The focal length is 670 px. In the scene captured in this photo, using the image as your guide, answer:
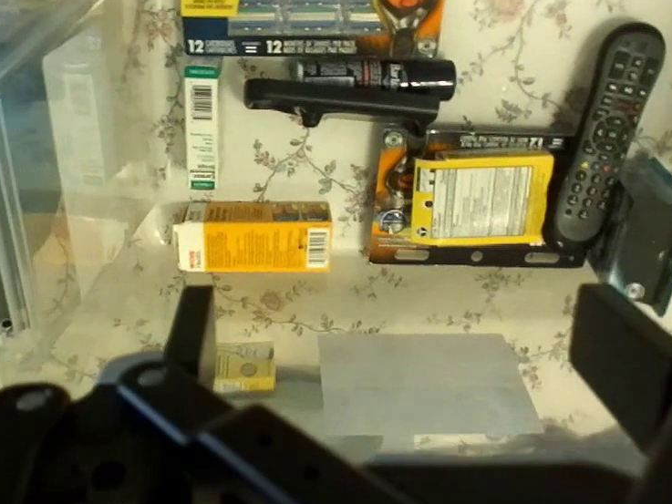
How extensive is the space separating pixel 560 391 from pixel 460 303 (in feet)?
0.524

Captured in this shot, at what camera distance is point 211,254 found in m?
0.583

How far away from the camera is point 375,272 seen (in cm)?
64.5

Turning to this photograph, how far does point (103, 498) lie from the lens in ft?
0.370

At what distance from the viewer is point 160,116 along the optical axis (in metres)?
0.554

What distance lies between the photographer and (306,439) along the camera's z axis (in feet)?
0.305

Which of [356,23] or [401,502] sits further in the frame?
[356,23]

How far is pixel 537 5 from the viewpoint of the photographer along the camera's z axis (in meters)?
0.547

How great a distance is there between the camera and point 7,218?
1.072ft

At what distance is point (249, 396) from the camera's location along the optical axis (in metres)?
0.660

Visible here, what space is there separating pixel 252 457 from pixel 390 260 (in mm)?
537

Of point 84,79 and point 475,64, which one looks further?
point 475,64

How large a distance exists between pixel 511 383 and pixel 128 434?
43.3cm

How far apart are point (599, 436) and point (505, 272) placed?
0.787 ft

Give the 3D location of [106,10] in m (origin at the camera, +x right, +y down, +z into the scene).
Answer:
(-0.166, -0.175, 0.464)

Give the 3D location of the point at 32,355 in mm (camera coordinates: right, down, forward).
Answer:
(-180, 62, 384)

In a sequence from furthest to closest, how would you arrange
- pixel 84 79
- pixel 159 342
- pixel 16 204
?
pixel 159 342, pixel 84 79, pixel 16 204

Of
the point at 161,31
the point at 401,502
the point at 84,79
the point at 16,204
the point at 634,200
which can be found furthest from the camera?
the point at 634,200

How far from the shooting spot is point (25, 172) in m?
0.335

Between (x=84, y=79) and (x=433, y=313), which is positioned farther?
(x=433, y=313)

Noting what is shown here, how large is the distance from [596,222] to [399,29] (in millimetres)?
241

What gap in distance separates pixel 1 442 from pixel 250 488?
0.040m

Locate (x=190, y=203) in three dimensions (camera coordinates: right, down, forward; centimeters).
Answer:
(-13.3, -4.4, 59.7)
